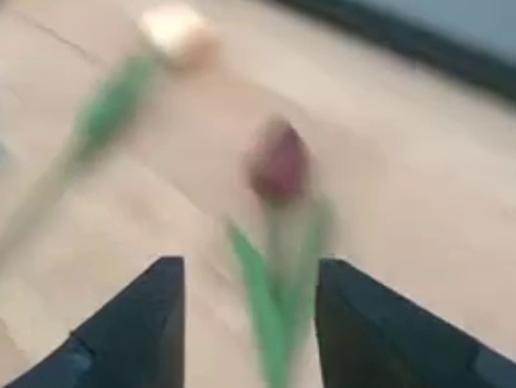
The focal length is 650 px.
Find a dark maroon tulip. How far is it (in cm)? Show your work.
Location: (278, 163)
Edges: (275, 204), (283, 120)
Span in pixels = sqrt((283 - 275)^2 + (204 - 120)^2) = 84 px
True span: about 5.1 cm
Distance = focal length * true span / span in pixels = 650 * 5.1 / 84 = 39.5 cm
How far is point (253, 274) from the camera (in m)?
0.359
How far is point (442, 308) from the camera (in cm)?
33.2
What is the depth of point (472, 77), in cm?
39.5
